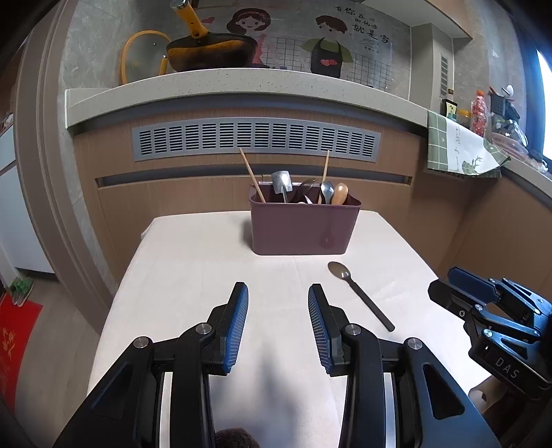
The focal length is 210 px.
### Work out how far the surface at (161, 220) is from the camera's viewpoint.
about 0.46 m

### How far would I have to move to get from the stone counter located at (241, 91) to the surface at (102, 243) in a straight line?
about 0.57 m

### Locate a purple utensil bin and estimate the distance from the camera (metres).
(304, 228), 0.35 m

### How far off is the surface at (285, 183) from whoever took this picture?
about 0.37 m

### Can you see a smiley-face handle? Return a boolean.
false

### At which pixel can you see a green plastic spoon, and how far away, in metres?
green plastic spoon not found

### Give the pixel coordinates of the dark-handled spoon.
(361, 294)

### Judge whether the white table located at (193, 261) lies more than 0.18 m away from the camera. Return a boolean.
true

